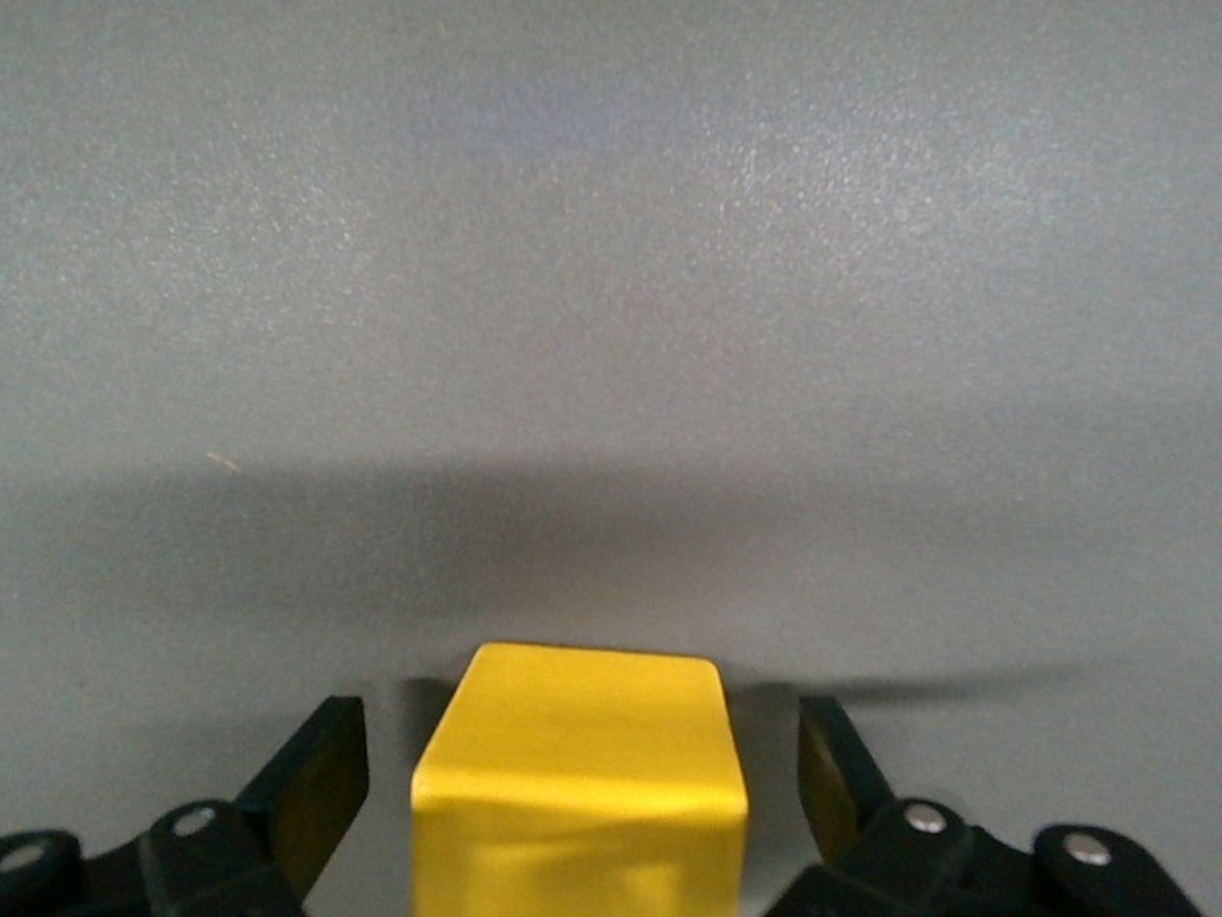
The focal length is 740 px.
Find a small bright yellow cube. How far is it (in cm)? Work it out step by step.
Pixel: (579, 788)
Edge pixels: (413, 780), (741, 780)
Size in the image = 741 - 413 = 328 px
Actual size ≈ 4.7 cm
Depth = focal length · actual size / size in the image = 740 · 4.7 / 328 = 10.6 cm
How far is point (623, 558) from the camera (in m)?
0.15
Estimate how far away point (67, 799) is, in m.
0.16
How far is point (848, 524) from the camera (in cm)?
15.0
